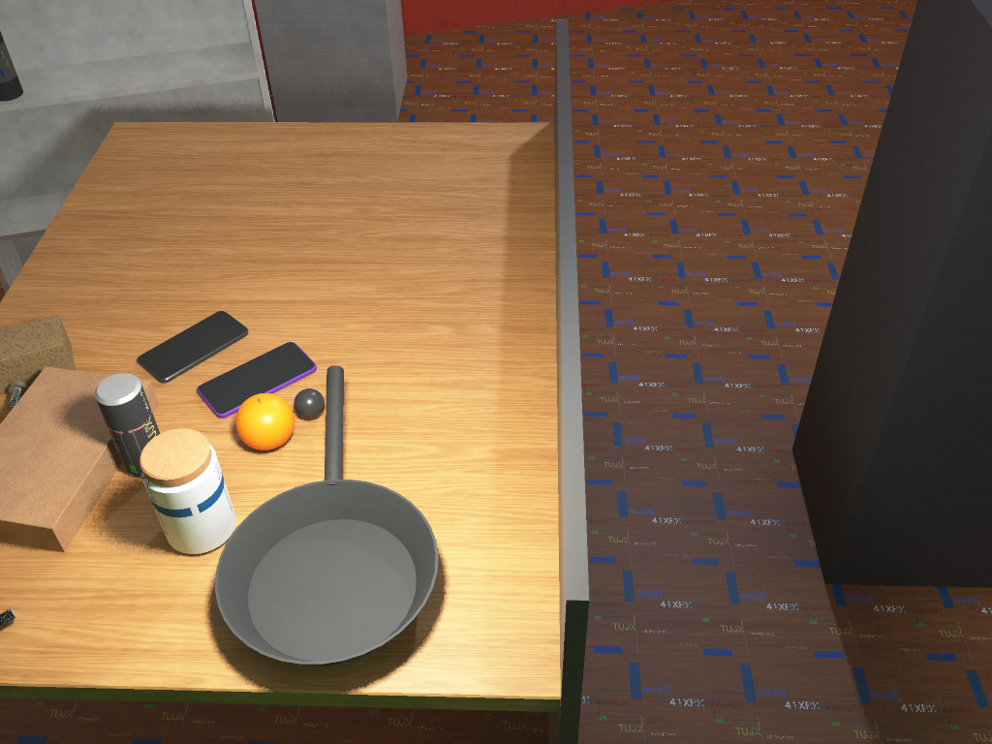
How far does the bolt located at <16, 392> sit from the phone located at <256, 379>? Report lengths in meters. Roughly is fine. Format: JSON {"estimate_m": 0.3}
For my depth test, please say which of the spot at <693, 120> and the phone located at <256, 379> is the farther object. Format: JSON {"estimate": "spot at <693, 120>"}
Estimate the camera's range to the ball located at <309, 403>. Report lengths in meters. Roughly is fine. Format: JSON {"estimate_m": 1.3}
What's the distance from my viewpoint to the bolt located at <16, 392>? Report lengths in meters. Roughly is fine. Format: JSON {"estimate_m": 1.3}
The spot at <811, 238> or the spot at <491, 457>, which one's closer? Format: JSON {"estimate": "spot at <491, 457>"}
